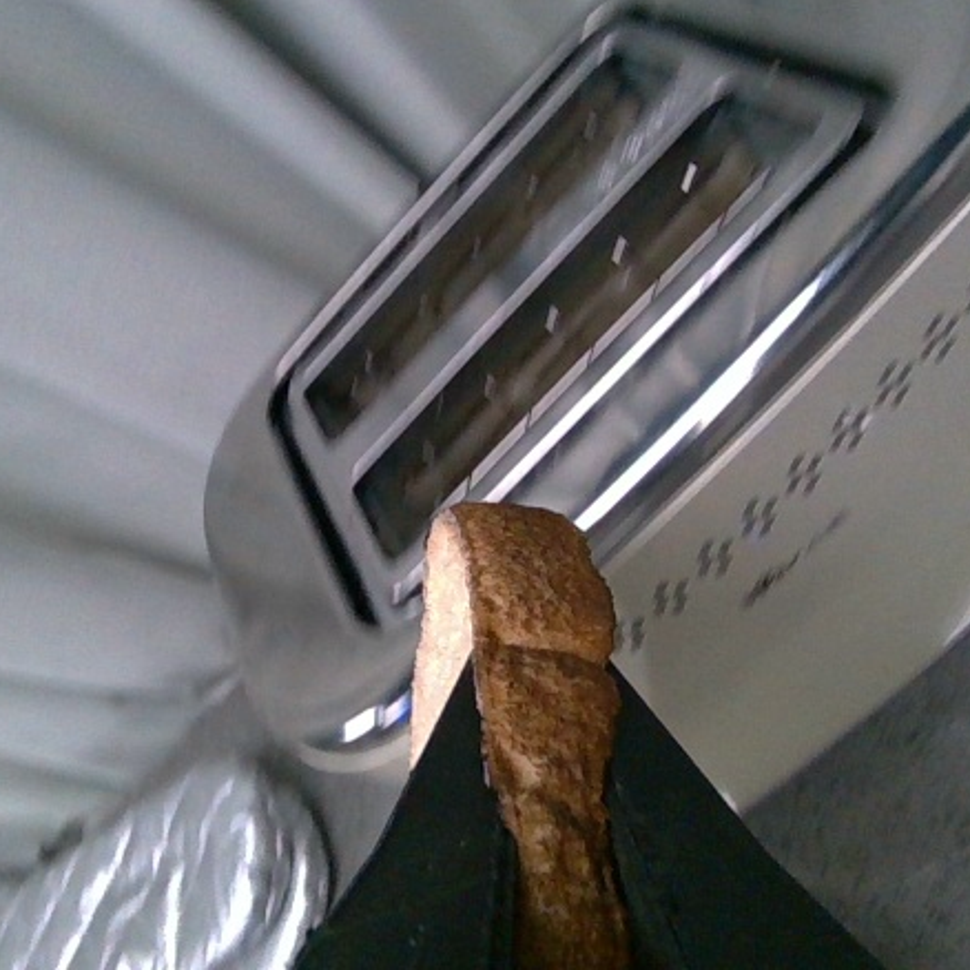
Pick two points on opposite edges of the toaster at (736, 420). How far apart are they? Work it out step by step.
Real size ~ 21.3 cm
Opposite edges: (466, 150), (954, 639)
Apparent size = sqrt((954 - 466)**2 + (639 - 150)**2) = 691 px
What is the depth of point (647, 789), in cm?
7.2
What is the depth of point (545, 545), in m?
0.098
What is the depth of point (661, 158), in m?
0.217
